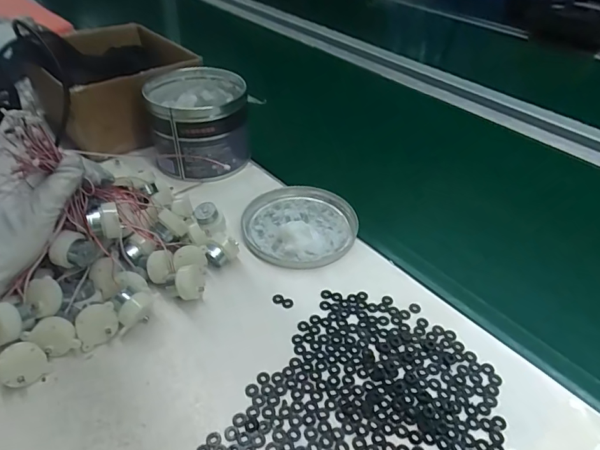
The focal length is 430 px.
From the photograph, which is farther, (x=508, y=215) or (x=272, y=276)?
(x=508, y=215)

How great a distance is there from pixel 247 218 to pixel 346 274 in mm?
135

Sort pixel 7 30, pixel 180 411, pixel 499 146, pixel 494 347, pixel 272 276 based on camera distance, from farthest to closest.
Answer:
pixel 499 146 > pixel 7 30 > pixel 272 276 > pixel 494 347 > pixel 180 411

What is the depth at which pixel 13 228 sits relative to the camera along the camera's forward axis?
1.125 ft

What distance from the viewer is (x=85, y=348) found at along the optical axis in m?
0.36

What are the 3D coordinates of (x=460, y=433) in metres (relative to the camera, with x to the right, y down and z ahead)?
(0.120, 0.156, 0.323)

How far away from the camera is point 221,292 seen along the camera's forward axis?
1.406 ft

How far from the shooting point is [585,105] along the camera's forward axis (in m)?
1.19

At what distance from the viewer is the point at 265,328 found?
390mm

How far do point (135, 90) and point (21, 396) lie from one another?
0.36 meters

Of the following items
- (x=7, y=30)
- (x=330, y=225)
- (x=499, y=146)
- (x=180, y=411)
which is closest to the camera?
(x=180, y=411)

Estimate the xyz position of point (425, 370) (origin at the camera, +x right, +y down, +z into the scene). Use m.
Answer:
(0.105, 0.122, 0.363)

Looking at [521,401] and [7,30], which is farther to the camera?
[7,30]

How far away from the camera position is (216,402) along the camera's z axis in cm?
33.6

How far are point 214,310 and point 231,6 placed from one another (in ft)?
3.31

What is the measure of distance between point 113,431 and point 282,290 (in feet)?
0.60

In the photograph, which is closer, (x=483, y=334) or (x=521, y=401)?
(x=521, y=401)

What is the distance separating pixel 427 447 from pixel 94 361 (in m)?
0.27

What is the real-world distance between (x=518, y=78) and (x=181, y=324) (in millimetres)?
1209

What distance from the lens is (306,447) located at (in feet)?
1.03

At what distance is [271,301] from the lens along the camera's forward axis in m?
0.41

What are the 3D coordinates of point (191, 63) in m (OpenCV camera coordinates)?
(-0.146, -0.217, 0.581)

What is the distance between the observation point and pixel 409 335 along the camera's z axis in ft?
1.27
